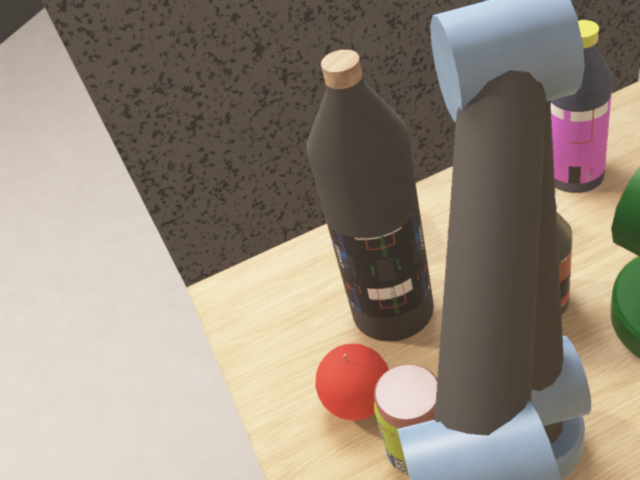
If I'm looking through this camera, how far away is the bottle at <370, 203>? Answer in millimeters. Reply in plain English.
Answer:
640 mm or so.
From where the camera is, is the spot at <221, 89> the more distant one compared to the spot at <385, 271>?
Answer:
yes
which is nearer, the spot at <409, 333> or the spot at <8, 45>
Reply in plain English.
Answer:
The spot at <409, 333> is nearer the lens.
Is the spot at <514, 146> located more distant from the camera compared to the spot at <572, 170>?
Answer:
no
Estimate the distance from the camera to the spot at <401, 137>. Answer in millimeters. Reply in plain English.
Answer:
It's roughly 626 mm from the lens.
